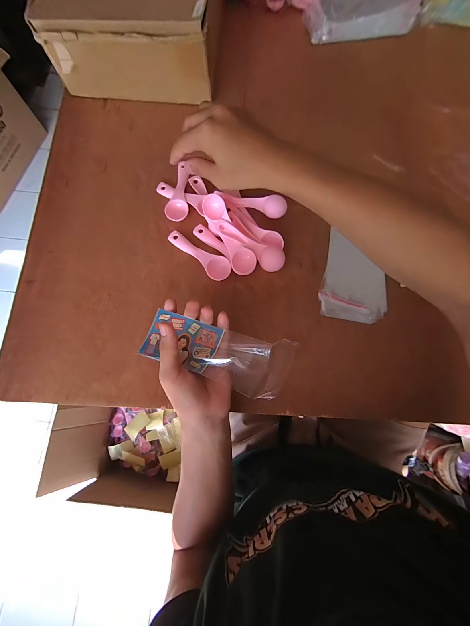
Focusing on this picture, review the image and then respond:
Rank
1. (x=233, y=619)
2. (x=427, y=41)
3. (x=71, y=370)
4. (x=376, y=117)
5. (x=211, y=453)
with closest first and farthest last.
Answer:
(x=233, y=619)
(x=211, y=453)
(x=71, y=370)
(x=376, y=117)
(x=427, y=41)

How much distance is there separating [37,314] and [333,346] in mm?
445

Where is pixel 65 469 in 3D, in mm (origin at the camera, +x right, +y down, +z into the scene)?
(-555, 510, 813)

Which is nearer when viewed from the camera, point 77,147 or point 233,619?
point 233,619

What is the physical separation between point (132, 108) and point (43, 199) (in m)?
0.23

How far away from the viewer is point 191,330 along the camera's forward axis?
306mm

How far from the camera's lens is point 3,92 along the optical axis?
1453mm

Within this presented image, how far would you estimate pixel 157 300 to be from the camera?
0.38 meters

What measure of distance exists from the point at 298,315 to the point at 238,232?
15.2cm

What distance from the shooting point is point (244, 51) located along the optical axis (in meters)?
0.51

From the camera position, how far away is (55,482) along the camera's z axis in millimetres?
784

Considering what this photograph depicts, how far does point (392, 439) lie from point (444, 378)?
209mm

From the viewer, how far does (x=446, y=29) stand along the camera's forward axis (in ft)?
1.67

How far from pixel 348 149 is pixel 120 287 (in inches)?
18.27

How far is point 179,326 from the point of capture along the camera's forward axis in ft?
1.02

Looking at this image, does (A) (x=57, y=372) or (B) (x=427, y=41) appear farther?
(B) (x=427, y=41)

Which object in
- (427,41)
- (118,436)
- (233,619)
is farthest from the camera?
(118,436)

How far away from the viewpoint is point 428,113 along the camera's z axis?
0.44m

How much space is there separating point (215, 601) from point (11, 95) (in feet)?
7.87

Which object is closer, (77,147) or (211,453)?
(211,453)

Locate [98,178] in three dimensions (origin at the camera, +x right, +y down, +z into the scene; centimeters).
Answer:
(-23.8, -23.6, 43.6)

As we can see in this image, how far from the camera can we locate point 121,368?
35.6 centimetres

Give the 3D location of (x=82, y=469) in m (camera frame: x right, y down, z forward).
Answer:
(-0.530, 0.547, 0.868)
